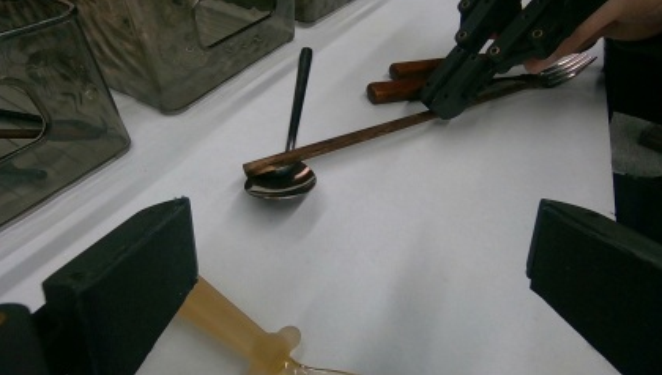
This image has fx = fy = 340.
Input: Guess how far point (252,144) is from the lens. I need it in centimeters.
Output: 21.1 cm
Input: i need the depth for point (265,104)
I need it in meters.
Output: 0.239 m
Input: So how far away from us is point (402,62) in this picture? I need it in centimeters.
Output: 27.2 cm
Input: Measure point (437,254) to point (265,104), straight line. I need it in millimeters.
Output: 152 mm
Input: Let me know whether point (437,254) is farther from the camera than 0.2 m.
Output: no
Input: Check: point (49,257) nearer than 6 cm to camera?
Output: no
